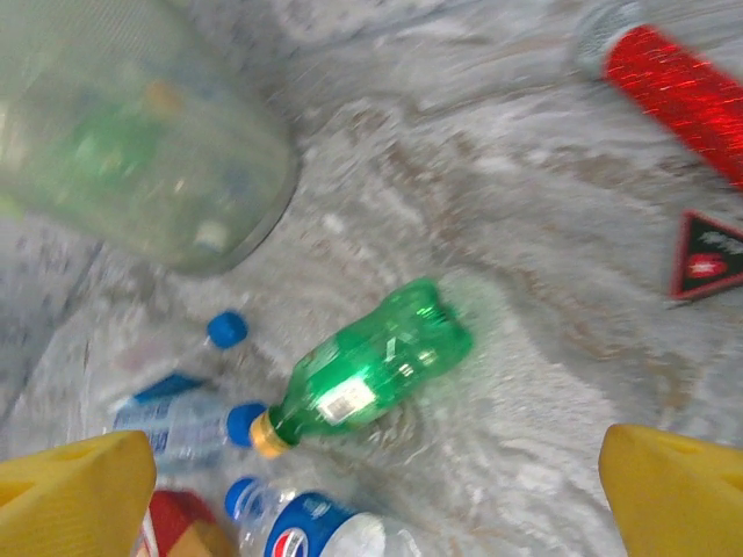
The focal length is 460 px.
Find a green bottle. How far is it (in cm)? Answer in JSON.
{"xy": [360, 374], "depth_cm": 26.9}
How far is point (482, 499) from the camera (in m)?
0.258
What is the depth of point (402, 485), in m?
0.285
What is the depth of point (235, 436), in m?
0.320
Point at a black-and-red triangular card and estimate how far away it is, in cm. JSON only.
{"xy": [708, 267], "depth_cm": 24.3}
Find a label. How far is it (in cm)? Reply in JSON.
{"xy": [352, 395], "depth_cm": 27.1}
